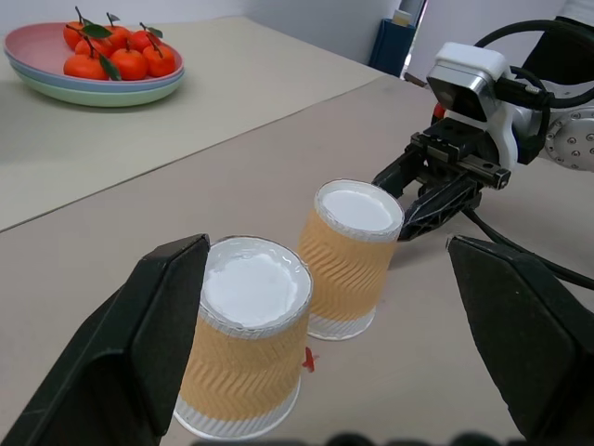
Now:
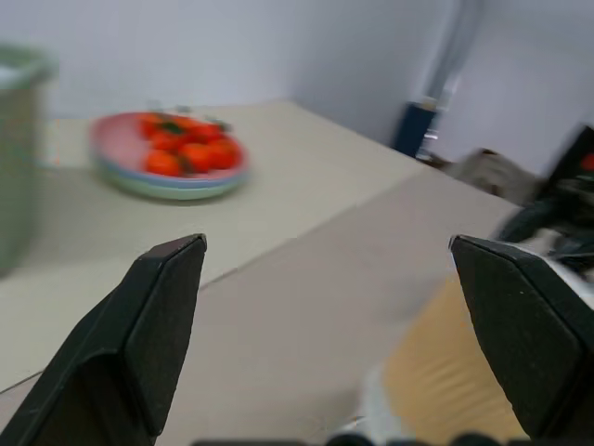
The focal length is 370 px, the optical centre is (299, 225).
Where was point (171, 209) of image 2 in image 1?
[101, 116]
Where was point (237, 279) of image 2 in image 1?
[165, 174]
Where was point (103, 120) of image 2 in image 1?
[20, 28]
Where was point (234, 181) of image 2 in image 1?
[168, 87]
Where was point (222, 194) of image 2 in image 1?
[158, 102]
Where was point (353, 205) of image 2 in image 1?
[298, 109]
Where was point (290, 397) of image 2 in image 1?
hidden
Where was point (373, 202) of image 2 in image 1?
[321, 105]
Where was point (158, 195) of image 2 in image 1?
[87, 103]
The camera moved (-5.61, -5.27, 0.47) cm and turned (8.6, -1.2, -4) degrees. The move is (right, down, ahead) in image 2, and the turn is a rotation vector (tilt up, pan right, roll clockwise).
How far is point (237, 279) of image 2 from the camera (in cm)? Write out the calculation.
Match in image 1: (165, 174)
Lens distortion: small
Corrected for the turn = (165, 174) rotated by (-8.6, 1.2, 4) degrees = (177, 221)
Parallax in x = 177 - 237 = -60 px
Pixels from centre = 177 - 299 = -122 px
Depth = (focal length * move right - pixels from centre * move ahead) / parallax = (370 * (-5.61) - (-122) * 0.47) / (-60) = (-2075.7 - (-57.34)) / (-60) = -2018.36 / (-60) = 33.6 cm
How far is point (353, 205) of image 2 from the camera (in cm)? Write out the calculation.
Match in image 1: (298, 109)
Lens distortion: small
Corrected for the turn = (298, 109) rotated by (-8.6, 1.2, 4) degrees = (312, 168)
Parallax in x = 312 - 353 = -41 px
Pixels from centre = 312 - 299 = 13 px
Depth = (focal length * move right - pixels from centre * move ahead) / parallax = (370 * (-5.61) - 13 * 0.47) / (-41) = (-2075.7 - 6.11) / (-41) = -2081.81 / (-41) = 50.8 cm
